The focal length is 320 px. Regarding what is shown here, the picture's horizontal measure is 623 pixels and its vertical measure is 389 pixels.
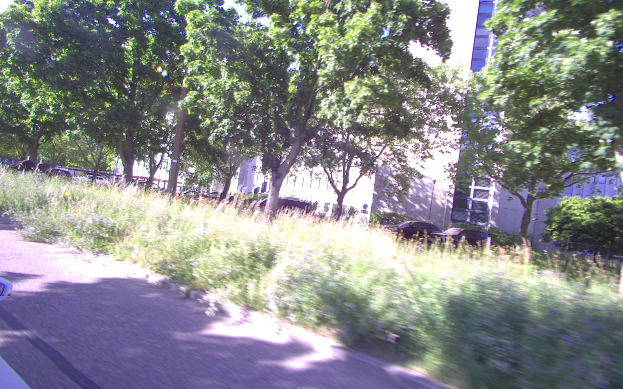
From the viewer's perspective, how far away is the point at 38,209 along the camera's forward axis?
799 cm

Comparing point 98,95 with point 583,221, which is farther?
point 583,221

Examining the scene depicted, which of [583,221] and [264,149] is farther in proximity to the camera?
[583,221]

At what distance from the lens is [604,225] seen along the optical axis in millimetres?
23507

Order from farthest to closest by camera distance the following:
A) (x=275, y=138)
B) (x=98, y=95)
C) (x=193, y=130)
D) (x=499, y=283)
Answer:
(x=193, y=130) → (x=98, y=95) → (x=275, y=138) → (x=499, y=283)

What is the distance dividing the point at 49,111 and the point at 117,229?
46.4ft

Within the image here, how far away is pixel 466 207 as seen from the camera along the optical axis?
31.0 metres

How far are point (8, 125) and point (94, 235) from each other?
25.9m

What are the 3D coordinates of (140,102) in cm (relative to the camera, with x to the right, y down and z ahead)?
(-1144, -640, 2121)

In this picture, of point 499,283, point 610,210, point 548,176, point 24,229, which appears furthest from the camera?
point 610,210

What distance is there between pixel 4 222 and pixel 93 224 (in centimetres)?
383

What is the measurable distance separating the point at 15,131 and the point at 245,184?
159 feet

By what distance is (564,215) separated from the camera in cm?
2589

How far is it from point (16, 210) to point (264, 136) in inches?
321

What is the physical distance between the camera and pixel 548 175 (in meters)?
11.5

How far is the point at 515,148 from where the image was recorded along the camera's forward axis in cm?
1057

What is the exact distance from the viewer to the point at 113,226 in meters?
6.49

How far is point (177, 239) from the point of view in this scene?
5.66 m

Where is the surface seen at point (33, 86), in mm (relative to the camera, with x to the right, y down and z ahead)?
(-13669, -5533, 15685)

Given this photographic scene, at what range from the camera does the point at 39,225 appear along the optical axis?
21.8 ft

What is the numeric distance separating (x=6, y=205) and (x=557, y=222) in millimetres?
33847

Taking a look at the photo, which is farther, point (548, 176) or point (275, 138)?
point (275, 138)

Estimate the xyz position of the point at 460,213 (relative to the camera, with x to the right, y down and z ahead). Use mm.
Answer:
(14464, 981, 31326)
